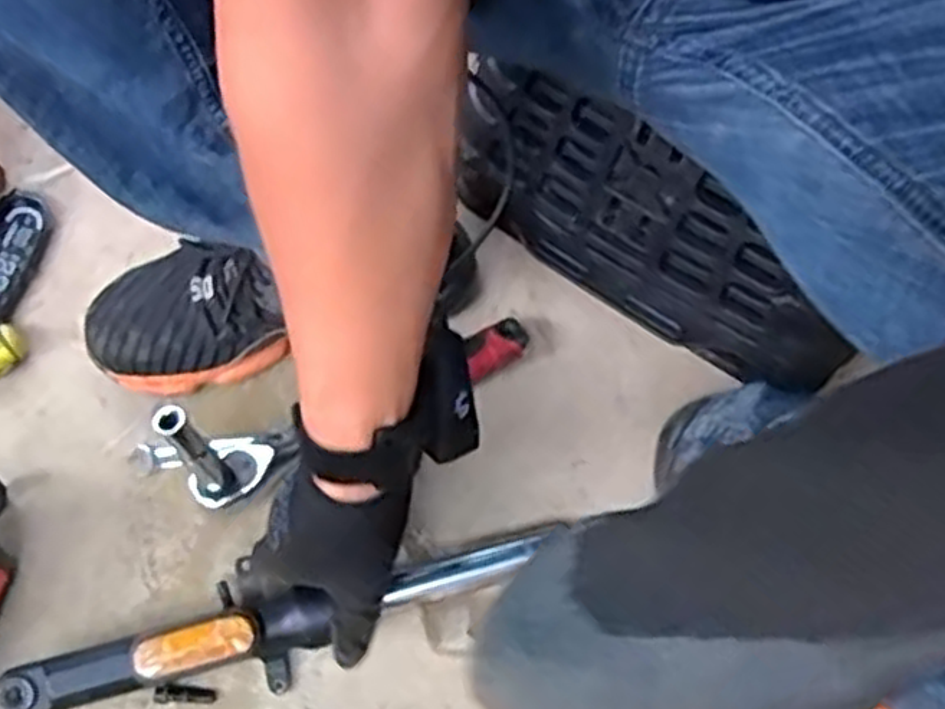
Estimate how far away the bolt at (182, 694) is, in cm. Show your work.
Edge pixels: (153, 693), (218, 694)
True size ≈ 4.1 cm
Apparent size = √((218 - 153)² + (694 - 693)²) = 65 px
Focal length ≈ 940 px
Depth = focal length · true size / apparent size = 940 · 4.1 / 65 = 59.3 cm
